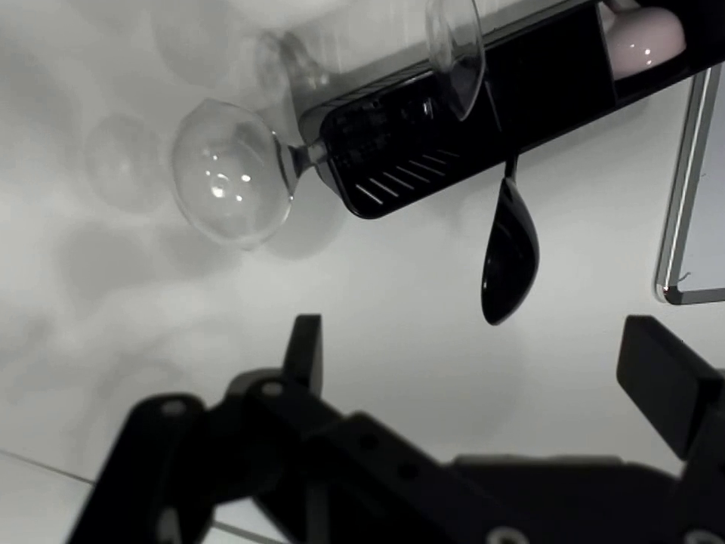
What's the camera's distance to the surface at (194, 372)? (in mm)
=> 433 mm
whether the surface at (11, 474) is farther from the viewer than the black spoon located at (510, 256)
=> Yes
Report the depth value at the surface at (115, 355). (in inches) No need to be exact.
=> 16 in
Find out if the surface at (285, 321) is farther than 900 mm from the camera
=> No
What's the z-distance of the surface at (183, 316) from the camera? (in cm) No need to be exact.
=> 42 cm
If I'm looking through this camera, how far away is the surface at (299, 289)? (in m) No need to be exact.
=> 0.43 m
